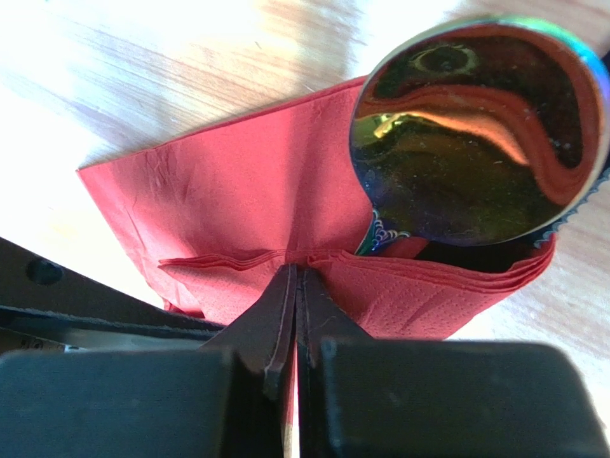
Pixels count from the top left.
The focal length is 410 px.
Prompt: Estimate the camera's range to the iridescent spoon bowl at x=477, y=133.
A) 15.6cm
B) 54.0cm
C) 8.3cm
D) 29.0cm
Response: C

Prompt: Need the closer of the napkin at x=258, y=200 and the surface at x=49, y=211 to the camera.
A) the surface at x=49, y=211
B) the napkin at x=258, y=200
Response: B

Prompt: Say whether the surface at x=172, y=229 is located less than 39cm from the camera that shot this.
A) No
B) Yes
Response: B

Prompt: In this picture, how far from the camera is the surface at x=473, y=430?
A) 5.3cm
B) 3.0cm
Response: B

